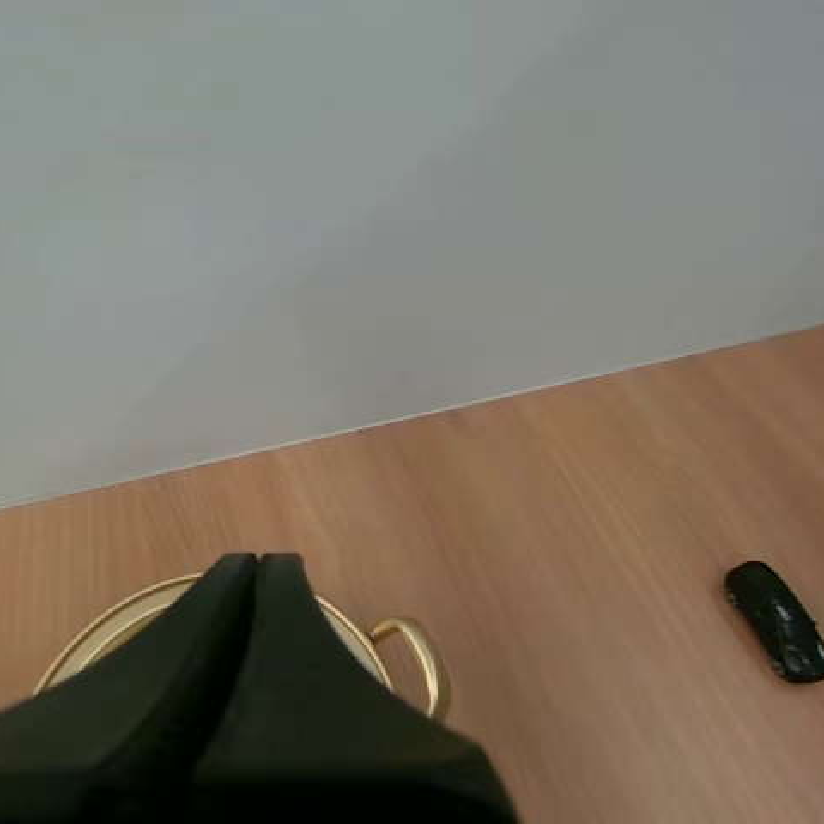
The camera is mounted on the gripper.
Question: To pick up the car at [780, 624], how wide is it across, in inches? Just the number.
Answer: 1.1

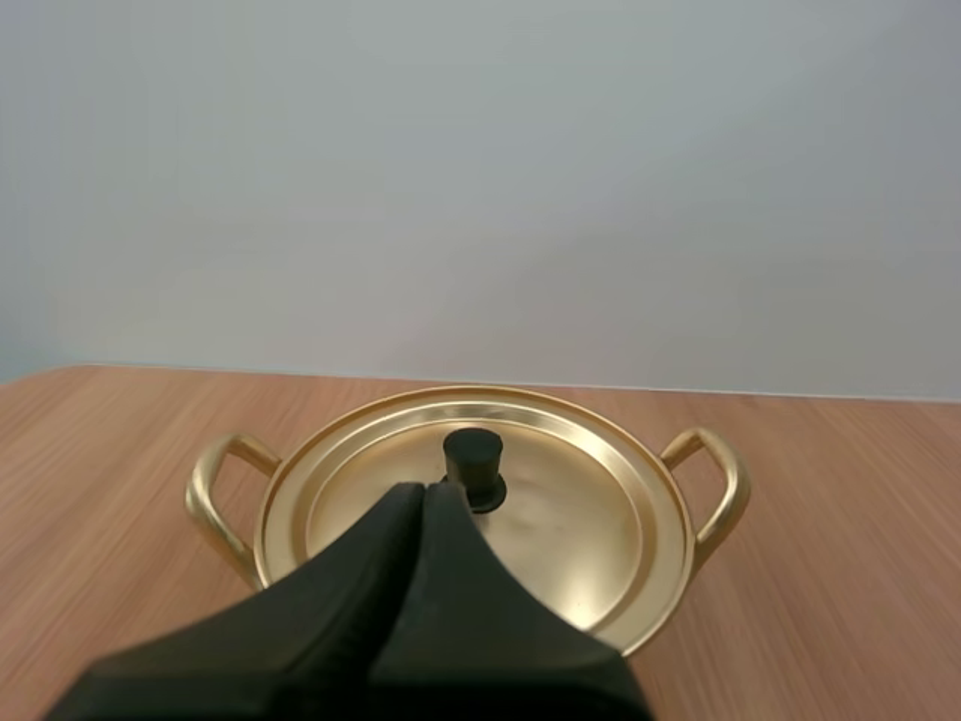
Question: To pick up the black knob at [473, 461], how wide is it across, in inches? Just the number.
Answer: 0.8

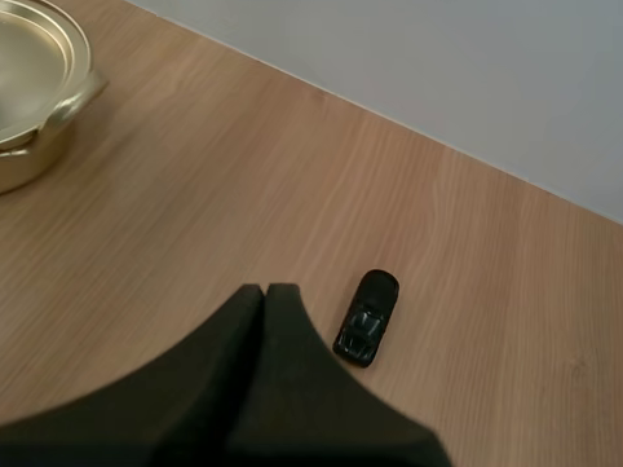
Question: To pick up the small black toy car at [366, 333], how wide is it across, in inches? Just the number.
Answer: 1.1

